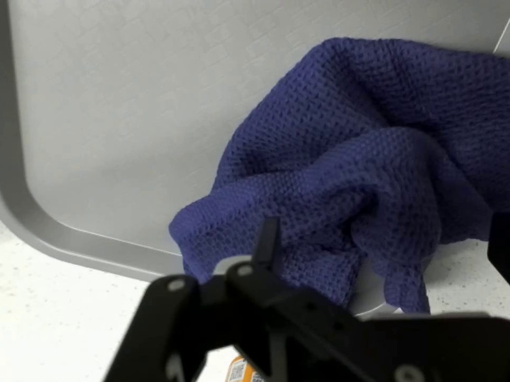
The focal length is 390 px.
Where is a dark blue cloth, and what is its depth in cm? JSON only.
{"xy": [352, 159], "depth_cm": 19.8}
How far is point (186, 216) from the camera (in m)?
0.243
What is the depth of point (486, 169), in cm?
23.0
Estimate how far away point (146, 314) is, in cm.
9.4
